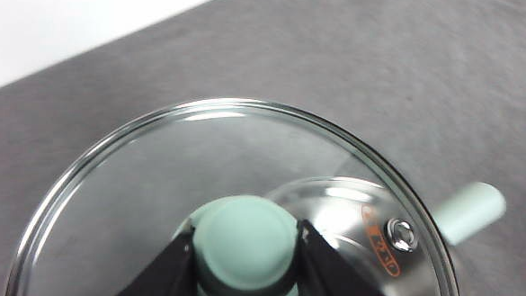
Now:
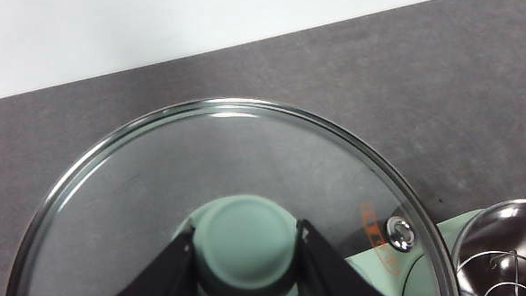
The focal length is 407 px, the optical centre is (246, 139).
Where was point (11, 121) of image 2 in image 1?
out of view
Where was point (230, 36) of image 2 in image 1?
[31, 60]
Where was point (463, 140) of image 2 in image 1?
hidden
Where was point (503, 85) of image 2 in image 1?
[329, 56]
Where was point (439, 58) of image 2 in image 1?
[265, 41]
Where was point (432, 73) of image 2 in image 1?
[259, 58]
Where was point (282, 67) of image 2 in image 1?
[100, 83]
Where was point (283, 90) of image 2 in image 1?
[102, 108]
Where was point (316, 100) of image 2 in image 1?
[139, 111]
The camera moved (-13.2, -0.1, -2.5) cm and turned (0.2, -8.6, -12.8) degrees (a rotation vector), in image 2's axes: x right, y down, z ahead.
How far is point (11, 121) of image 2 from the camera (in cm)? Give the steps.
In image 1: out of view, so can't triangulate
Estimated depth: about 47.2 cm
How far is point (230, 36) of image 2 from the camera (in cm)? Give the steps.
In image 1: (31, 60)
Lens distortion: small
Without the rotation = (31, 60) rotated by (-0.2, 8.6, 12.8) degrees = (124, 30)
Shift in x = 124 - 230 = -106 px
Pixels from centre = 124 - 246 = -122 px
Depth = (focal length * move right - pixels from centre * move ahead) / shift = (407 * (-13.2) - (-122) * (-2.5)) / (-106) = (-5372.4 - 305) / (-106) = -5677.4 / (-106) = 53.6 cm
